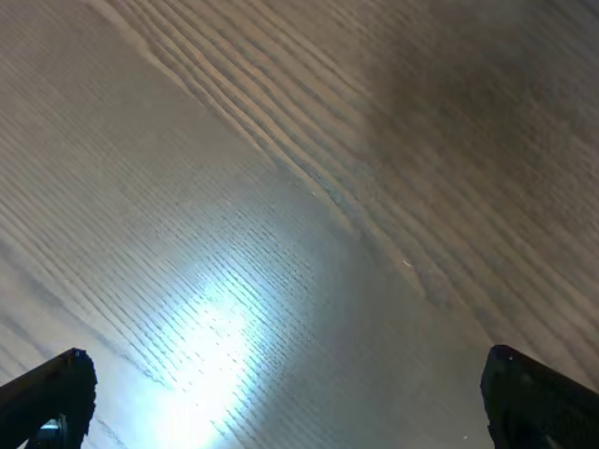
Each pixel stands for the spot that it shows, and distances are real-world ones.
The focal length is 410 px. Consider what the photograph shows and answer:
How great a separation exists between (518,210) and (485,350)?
0.321 feet

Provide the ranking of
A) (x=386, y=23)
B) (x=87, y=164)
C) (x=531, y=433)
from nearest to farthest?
(x=531, y=433) → (x=386, y=23) → (x=87, y=164)

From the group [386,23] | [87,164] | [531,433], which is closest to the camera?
[531,433]

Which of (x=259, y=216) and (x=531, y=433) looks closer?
(x=531, y=433)

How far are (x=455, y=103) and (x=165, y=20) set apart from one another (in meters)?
0.209

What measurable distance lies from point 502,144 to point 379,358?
0.546 feet

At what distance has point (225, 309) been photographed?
298mm

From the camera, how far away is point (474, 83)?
27.1 cm

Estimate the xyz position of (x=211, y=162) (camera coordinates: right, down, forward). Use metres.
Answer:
(-0.064, -0.045, 0.291)

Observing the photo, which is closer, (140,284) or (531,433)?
(531,433)

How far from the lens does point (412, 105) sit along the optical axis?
275 millimetres

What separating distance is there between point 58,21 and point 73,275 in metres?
0.192

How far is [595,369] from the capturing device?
0.279 metres

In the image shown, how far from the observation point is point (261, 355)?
0.299 m

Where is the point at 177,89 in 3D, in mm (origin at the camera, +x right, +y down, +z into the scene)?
(-88, -97, 289)

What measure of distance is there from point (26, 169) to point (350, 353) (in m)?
0.283

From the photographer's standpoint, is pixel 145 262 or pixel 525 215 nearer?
pixel 525 215

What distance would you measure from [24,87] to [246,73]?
174 millimetres

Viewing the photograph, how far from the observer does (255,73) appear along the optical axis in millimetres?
283

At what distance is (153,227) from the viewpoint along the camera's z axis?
299 millimetres

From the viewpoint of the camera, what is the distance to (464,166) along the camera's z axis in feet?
0.903

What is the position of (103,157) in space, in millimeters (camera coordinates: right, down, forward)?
(-147, -50, 298)

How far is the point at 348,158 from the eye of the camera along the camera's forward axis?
11.10 inches
